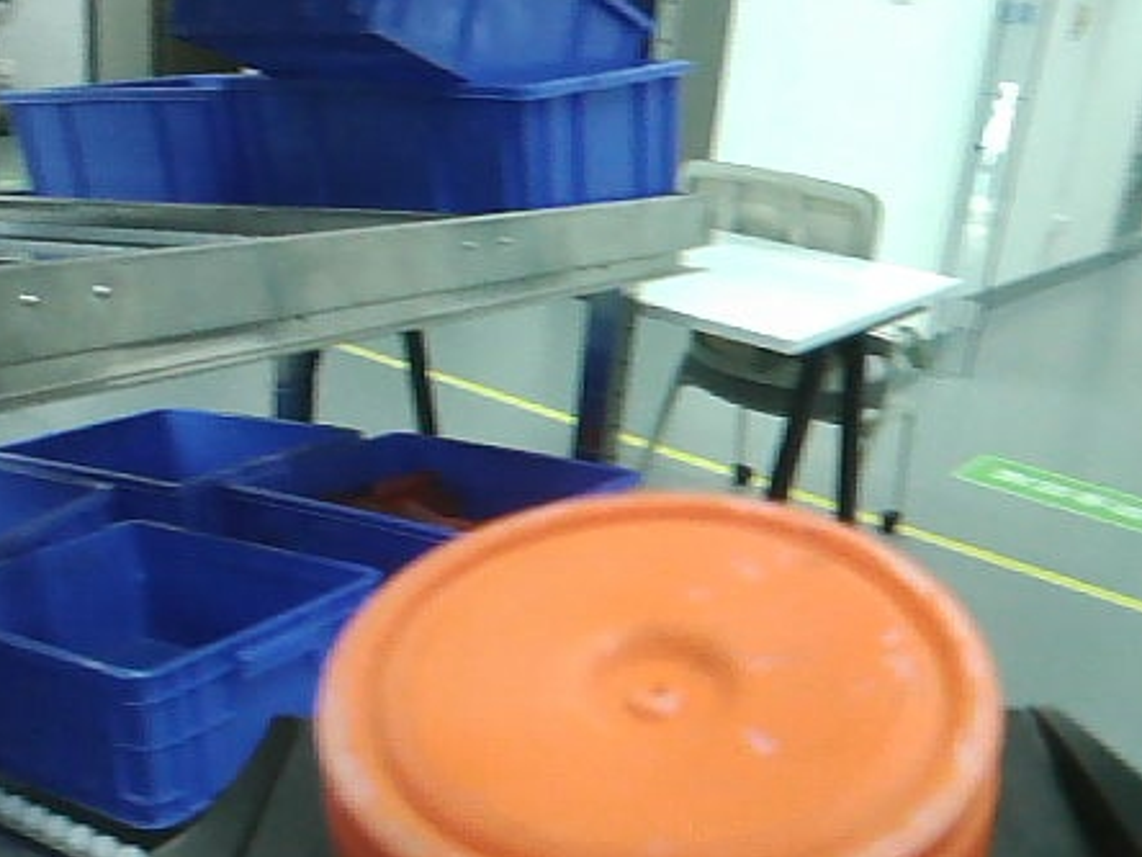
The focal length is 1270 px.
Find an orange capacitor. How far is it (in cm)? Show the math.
Pixel: (662, 763)
Edge pixels: (325, 799), (996, 799)
Span in pixels = 996 - 325 = 671 px
Actual span ≈ 4.2 cm
Depth = focal length * actual span / span in pixels = 1270 * 4.2 / 671 = 7.9 cm
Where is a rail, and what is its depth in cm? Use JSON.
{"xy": [214, 289], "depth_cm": 94.3}
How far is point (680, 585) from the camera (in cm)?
9.2
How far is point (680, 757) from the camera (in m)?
0.078
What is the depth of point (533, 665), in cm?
8.6
